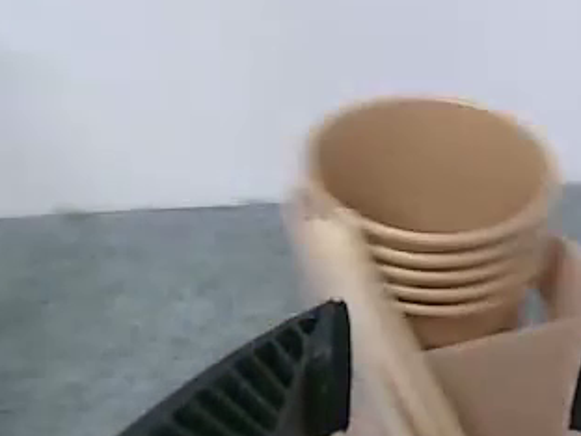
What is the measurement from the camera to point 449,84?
53.6 cm

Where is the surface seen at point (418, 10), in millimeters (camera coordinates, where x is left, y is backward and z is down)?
(-78, -510, -128)

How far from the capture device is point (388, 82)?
0.536 m

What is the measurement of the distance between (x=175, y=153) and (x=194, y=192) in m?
0.032

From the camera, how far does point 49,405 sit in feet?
1.361

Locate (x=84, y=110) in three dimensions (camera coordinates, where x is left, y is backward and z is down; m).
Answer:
(0.129, -0.548, -0.068)

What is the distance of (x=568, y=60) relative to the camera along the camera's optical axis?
526 mm

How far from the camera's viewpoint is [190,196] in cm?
58.3

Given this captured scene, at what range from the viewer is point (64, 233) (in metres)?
0.530

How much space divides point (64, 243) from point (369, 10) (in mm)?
230

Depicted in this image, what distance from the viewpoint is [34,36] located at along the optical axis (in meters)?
0.521

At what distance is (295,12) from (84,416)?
0.844 feet

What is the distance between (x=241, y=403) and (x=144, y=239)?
16.16 inches

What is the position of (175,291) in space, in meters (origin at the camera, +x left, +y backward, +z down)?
(0.061, -0.467, 0.039)

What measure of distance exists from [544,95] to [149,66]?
254 millimetres

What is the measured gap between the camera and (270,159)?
56.8 cm

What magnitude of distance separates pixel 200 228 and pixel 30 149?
0.133m

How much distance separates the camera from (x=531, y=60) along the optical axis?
52.7 cm
